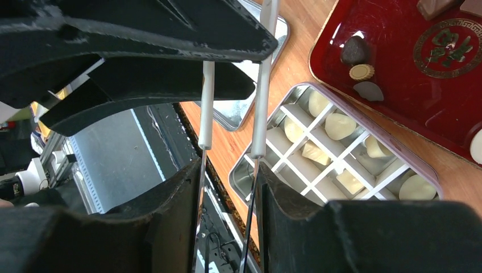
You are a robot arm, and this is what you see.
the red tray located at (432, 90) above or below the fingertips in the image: Above.
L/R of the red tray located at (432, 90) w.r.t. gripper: Right.
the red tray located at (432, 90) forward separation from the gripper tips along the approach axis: 0.11m.
